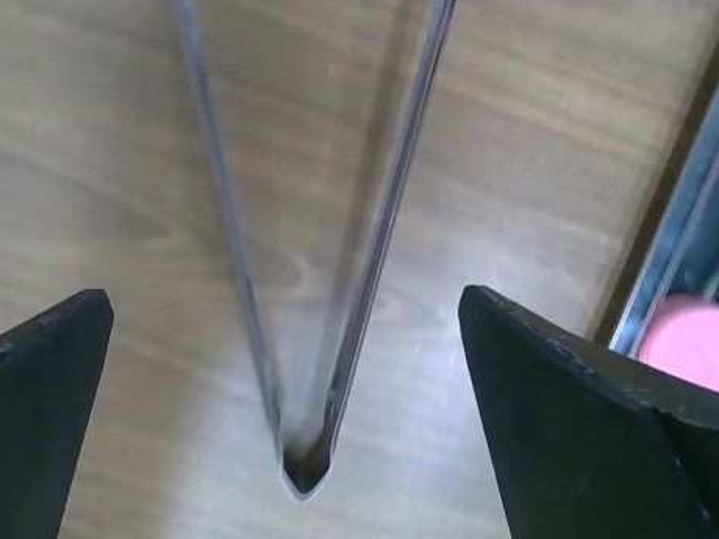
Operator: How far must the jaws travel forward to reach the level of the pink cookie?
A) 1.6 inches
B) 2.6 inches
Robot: A
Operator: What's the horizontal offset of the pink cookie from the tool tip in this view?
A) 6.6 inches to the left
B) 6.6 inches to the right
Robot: B
